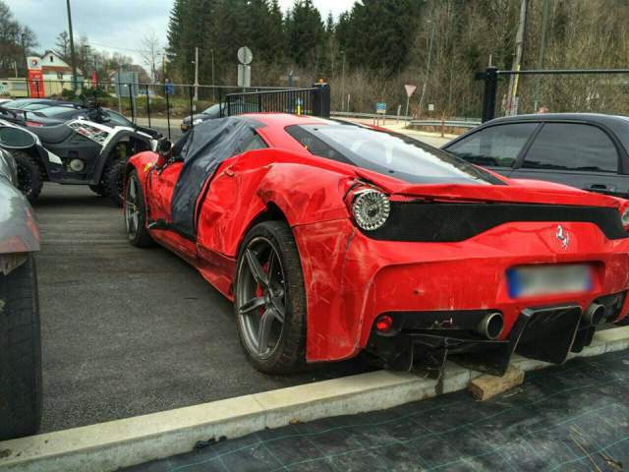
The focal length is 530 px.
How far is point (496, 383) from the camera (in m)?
2.771
